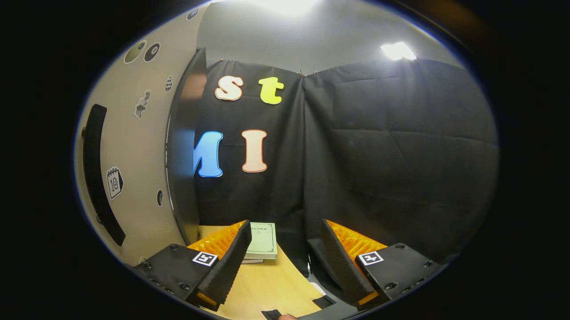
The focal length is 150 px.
In this photo, of point (356, 154) and point (222, 258), the more distant one is point (356, 154).
In camera coordinates, point (207, 190) has a depth of 0.719 metres.
Point (340, 180) has a depth from the camera of 0.738 metres.
Comparing how far point (345, 98) and point (295, 172) are from the camera, the nearer is point (345, 98).
Point (305, 177) is at a depth of 0.846 metres.
